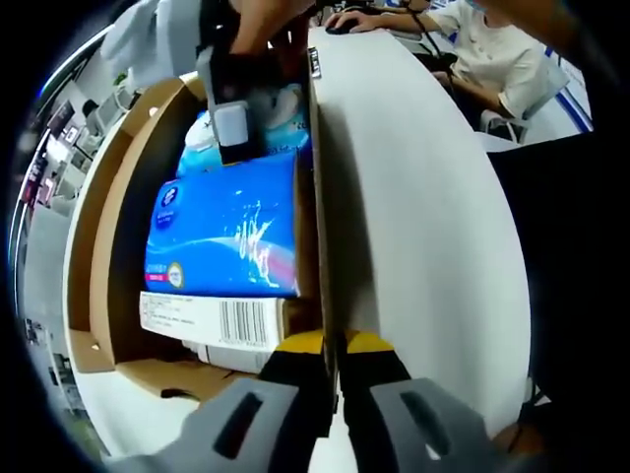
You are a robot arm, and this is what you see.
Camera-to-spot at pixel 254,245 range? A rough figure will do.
Approximately 112 mm.

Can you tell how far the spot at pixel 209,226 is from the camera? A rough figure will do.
Approximately 118 mm.

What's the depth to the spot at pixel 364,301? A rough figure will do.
Approximately 156 mm.

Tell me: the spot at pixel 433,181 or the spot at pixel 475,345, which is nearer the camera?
The spot at pixel 475,345.

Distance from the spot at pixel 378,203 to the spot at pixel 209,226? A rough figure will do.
Approximately 138 mm.

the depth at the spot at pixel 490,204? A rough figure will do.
Approximately 170 mm.

